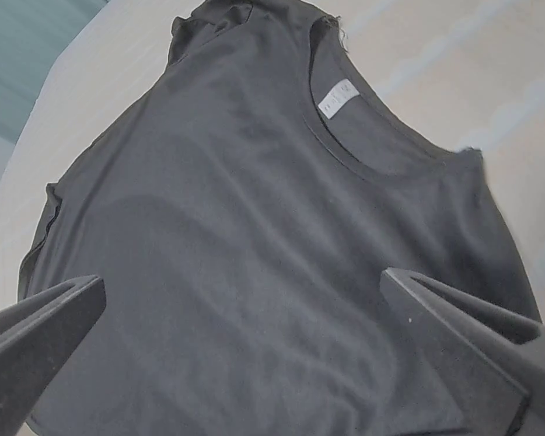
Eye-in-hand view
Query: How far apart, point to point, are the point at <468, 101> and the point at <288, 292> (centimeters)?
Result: around 16.6 cm
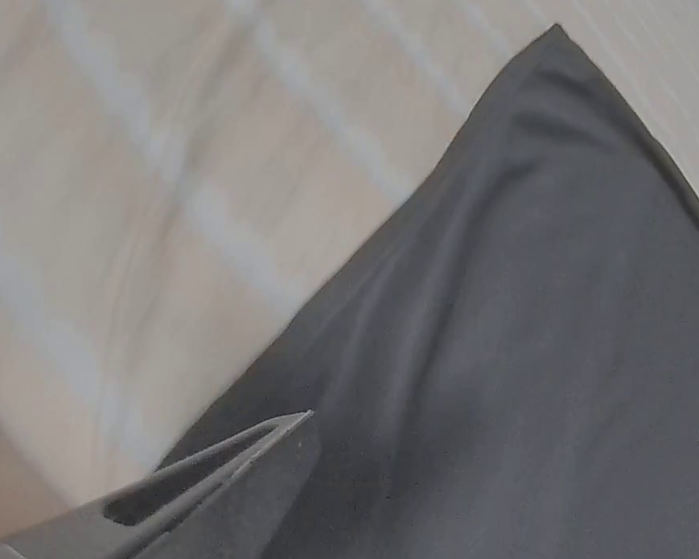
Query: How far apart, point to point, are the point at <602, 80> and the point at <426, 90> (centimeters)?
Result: around 17.6 cm
